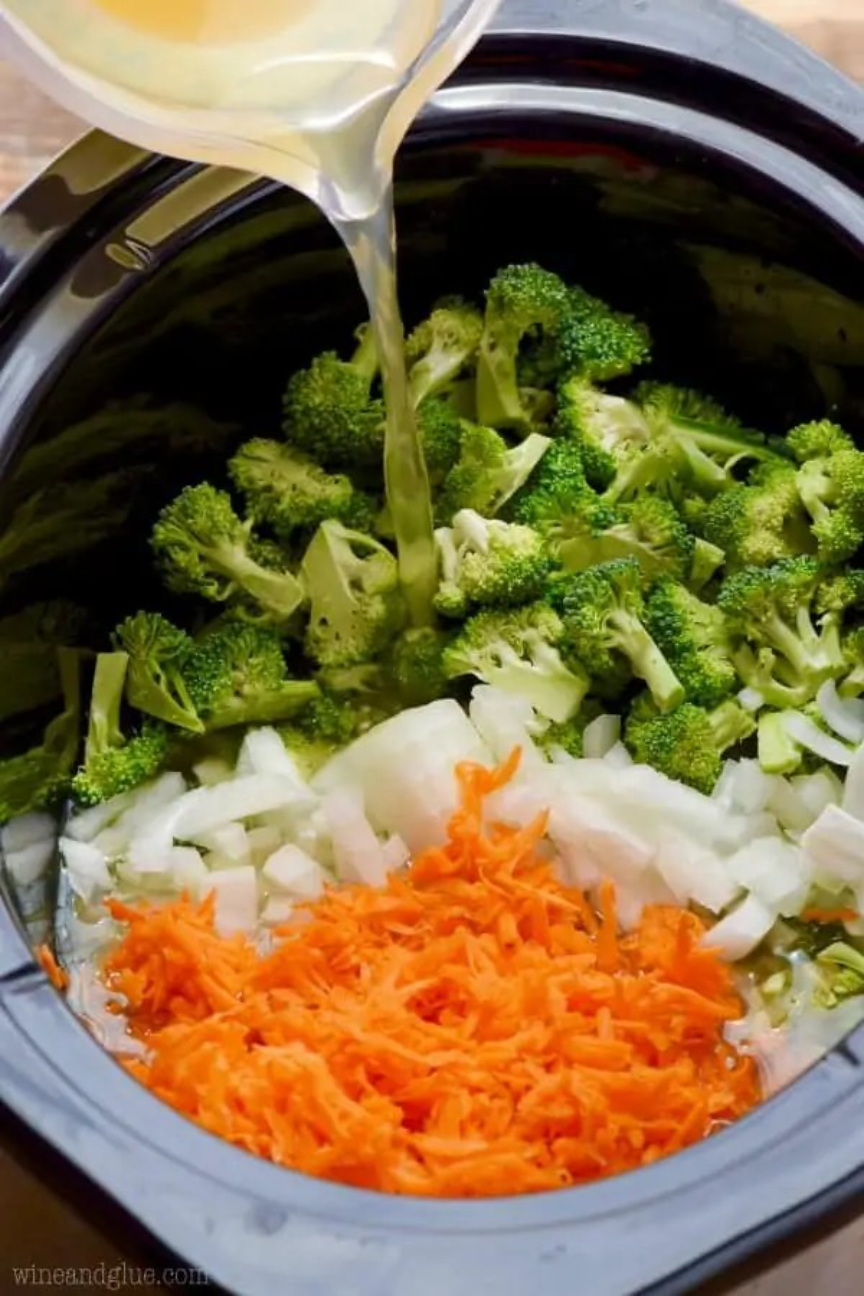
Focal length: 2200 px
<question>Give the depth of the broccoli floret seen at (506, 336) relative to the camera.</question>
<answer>about 62.1 centimeters</answer>
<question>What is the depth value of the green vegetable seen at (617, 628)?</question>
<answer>about 59.6 centimeters</answer>
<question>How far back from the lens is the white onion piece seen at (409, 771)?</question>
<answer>about 58.5 centimeters</answer>
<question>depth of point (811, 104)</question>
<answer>about 56.8 centimeters</answer>
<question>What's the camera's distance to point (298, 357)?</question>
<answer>about 63.6 centimeters</answer>
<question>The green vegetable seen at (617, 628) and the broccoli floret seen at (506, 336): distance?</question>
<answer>about 9.1 centimeters</answer>
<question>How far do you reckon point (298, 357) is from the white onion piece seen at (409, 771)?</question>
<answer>about 13.2 centimeters</answer>
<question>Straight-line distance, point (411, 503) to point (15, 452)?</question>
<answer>about 11.1 centimeters</answer>
